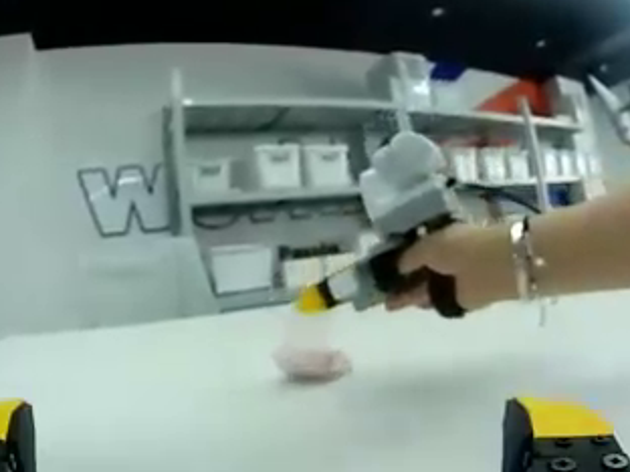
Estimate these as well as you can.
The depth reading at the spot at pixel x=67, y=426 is thirty centimetres.
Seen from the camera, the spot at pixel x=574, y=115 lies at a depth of four hundred thirty-five centimetres.
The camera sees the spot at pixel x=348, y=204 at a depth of three hundred forty-two centimetres.
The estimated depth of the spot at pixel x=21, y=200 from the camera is two hundred twenty-four centimetres.
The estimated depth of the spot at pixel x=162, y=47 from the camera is two hundred ninety-one centimetres.
